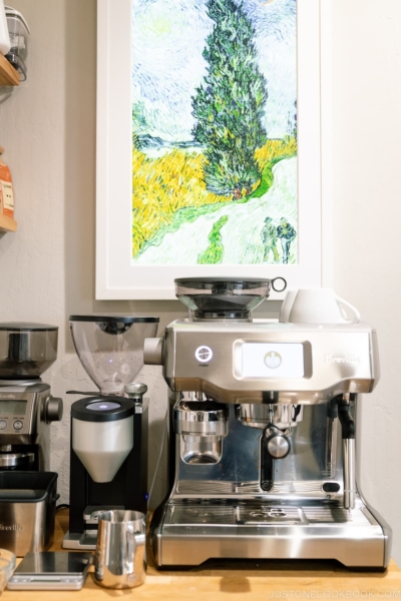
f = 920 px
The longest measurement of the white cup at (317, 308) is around 0.12m.
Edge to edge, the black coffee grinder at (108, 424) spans 0.12m.
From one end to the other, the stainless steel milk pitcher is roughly 0.11m.
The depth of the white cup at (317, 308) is 1.43m.
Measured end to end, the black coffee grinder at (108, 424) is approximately 0.37m.
